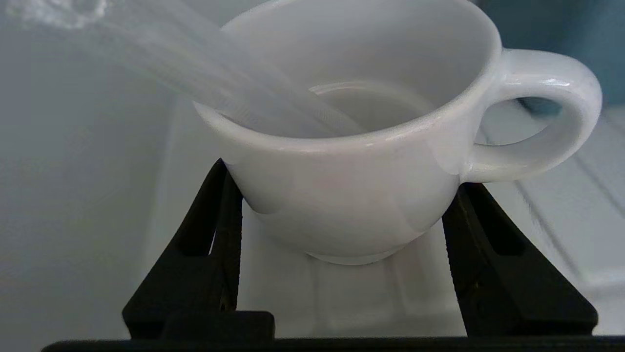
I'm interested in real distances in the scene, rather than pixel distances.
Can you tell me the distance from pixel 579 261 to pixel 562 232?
0.012 m

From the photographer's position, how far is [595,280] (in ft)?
0.376

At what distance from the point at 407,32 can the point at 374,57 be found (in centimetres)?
1.5

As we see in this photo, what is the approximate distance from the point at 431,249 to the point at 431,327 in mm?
30

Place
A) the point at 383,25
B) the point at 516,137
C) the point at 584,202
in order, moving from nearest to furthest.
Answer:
the point at 383,25 → the point at 584,202 → the point at 516,137

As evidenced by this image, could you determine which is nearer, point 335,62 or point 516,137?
point 335,62

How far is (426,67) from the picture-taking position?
10.8 cm

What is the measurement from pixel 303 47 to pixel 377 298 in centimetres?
9.8

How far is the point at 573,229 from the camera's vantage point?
0.411ft

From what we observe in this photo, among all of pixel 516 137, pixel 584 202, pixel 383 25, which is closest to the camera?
pixel 383 25

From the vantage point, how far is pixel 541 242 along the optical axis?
0.125m

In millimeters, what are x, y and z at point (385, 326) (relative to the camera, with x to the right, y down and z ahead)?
(26, 55, 116)

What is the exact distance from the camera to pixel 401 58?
113mm

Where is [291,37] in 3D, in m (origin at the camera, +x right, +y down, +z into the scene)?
(-0.008, -0.050, 0.113)

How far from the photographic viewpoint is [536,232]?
127 millimetres

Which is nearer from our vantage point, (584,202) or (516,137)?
(584,202)

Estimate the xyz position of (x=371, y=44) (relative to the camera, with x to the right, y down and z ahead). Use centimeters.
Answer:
(2.0, -4.8, 11.4)

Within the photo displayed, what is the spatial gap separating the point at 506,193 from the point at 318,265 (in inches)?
3.49

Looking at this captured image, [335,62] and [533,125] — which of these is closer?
[335,62]

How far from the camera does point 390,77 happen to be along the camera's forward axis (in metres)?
0.120

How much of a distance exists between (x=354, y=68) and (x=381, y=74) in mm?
10

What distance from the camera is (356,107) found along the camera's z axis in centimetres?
12.7

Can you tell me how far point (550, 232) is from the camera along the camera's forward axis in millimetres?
126
